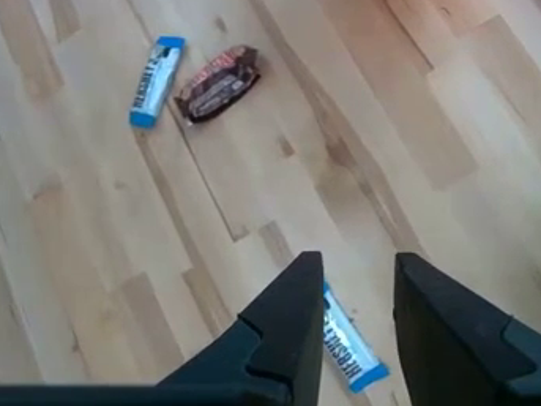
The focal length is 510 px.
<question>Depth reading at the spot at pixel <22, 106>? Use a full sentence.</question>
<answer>The depth at the spot at pixel <22, 106> is 22.0 in.</answer>
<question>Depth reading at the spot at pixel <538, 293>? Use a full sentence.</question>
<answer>The depth at the spot at pixel <538, 293> is 15.3 in.</answer>
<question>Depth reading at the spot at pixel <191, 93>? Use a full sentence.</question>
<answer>The depth at the spot at pixel <191, 93> is 18.9 in.</answer>
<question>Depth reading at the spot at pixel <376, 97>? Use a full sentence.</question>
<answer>The depth at the spot at pixel <376, 97> is 17.8 in.</answer>
